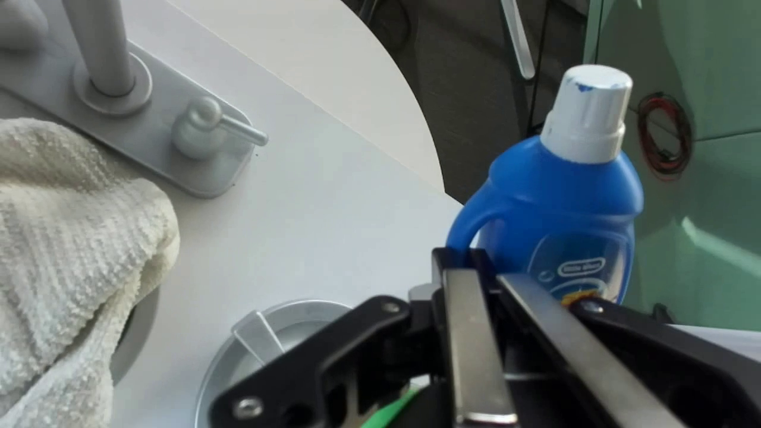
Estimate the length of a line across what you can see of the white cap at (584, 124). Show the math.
Actual size ≈ 2.8 cm
Opposite edges: (575, 162), (599, 65)
Size in pixels = √((599 - 575)² + (162 - 65)²) = 100 px
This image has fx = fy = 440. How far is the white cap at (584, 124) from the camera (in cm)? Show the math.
Depth = focal length × actual size / size in pixels = 440 × 2.8 / 100 = 12.3 cm
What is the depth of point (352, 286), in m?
0.30
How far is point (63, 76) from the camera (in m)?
0.23
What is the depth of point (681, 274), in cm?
164.8
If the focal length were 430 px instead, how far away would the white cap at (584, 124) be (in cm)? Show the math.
Depth = focal length × actual size / size in pixels = 430 × 2.8 / 100 = 12.0 cm
